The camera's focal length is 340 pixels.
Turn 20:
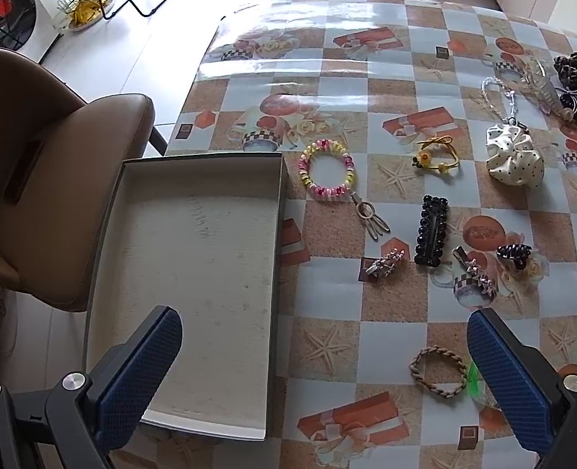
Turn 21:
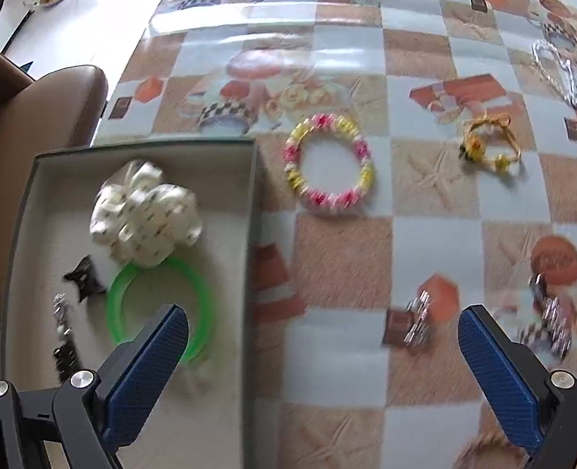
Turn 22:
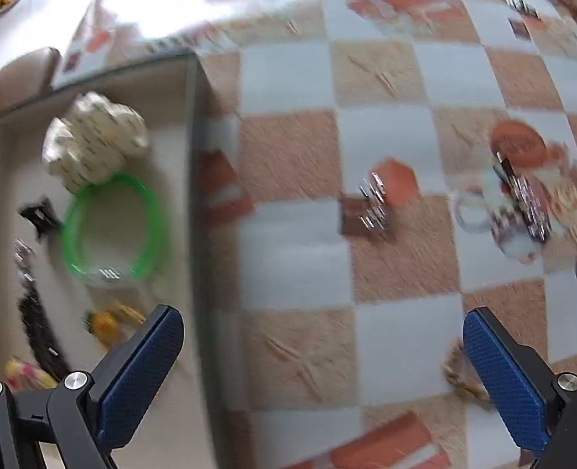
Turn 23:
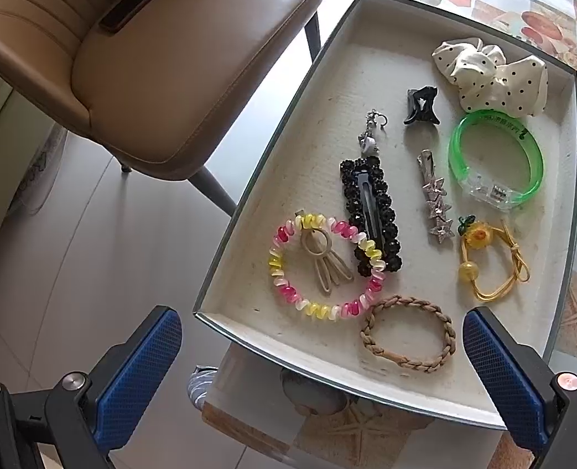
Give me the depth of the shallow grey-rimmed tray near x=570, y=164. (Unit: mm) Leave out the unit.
187

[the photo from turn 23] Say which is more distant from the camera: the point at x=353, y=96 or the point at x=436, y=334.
point at x=353, y=96

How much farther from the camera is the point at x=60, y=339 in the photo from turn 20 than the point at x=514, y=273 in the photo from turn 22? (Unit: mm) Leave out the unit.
786

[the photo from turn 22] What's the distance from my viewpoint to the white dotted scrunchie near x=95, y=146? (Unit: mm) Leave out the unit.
176

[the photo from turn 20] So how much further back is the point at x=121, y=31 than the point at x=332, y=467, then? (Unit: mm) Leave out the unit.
1275

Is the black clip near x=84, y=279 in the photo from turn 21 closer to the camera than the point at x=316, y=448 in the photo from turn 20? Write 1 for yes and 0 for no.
1

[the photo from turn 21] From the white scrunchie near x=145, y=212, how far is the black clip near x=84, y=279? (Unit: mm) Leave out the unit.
85

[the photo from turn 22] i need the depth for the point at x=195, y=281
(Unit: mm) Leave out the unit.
171

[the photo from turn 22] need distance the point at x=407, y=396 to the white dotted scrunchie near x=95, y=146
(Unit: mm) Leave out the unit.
237

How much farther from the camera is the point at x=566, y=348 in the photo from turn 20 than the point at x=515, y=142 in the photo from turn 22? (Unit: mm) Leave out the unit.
66

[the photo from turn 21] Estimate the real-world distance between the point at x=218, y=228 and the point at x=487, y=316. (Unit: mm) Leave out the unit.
181

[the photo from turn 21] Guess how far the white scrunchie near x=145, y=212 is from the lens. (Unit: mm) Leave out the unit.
185

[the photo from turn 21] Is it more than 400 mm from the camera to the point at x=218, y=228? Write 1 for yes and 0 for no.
0

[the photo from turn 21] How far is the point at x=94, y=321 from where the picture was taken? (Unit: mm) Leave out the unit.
222

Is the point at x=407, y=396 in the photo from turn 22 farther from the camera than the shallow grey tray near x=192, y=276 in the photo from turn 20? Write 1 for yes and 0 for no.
0

